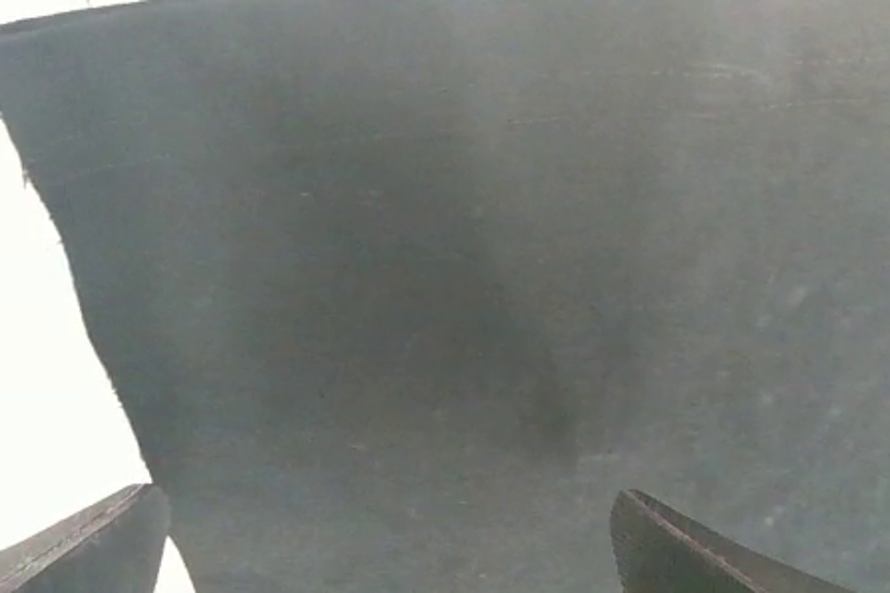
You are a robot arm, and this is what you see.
**Question:** To get my fingers lined up with the cloth near (564,325), which way and how far do I move sideways (centimetres)?
**Answer:** 3.4 cm right

**Question:** How far to go forward till I'm level with the cloth near (564,325) (centimetres)?
**Answer:** approx. 2.4 cm

